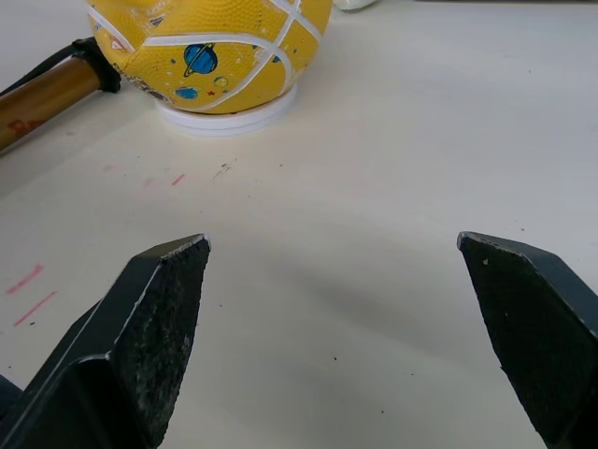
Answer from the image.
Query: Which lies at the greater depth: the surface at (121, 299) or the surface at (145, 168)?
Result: The surface at (145, 168)
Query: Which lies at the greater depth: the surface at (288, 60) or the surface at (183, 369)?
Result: The surface at (288, 60)
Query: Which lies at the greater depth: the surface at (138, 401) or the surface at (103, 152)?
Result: The surface at (103, 152)
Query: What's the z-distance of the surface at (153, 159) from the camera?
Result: 0.262 meters
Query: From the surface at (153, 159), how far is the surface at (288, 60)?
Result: 0.116 meters
